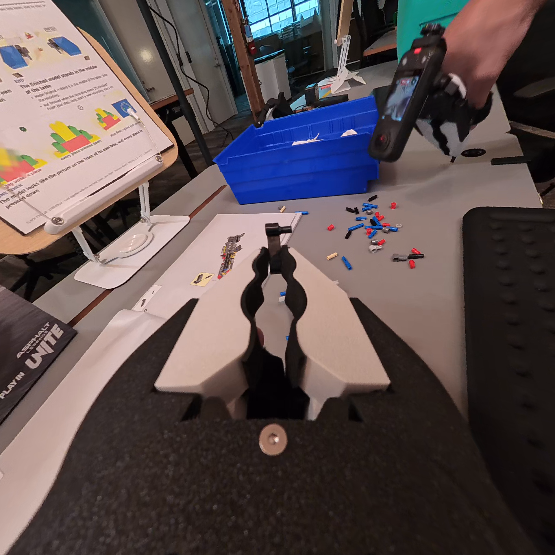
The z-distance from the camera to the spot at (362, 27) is 272.3 centimeters.
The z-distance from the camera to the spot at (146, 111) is 42.9 centimeters.
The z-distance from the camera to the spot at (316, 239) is 36.2 centimeters.
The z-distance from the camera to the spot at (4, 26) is 31.3 centimeters.
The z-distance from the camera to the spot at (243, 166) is 43.7 centimeters.
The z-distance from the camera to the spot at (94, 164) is 36.1 centimeters.
